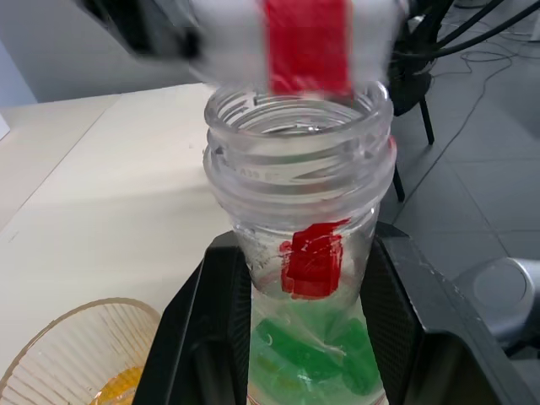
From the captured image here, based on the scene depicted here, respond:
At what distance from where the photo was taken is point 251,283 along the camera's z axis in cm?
7.9

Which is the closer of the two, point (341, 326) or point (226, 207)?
point (226, 207)

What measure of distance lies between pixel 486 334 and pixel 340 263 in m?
0.03

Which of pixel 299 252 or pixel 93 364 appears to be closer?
pixel 299 252

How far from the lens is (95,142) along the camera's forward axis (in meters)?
0.49

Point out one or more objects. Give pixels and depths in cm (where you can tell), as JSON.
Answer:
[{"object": "cap", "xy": [295, 37], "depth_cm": 5.3}, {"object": "ribbed glass", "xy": [79, 358]}]

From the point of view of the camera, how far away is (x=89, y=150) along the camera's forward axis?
0.47 meters

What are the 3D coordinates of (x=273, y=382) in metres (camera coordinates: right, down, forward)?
(0.001, 0.052, 0.096)

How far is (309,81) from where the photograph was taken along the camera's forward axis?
5.7 cm

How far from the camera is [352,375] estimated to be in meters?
0.09

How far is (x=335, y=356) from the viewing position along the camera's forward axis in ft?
0.30

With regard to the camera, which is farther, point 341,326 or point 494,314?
point 494,314

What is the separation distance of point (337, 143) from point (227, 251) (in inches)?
1.39

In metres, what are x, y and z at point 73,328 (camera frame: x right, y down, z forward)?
(-0.095, 0.061, 0.160)

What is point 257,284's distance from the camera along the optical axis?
0.08 m

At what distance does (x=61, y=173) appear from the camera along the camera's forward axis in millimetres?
435

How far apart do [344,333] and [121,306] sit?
120 mm

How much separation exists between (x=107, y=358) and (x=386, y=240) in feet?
0.55
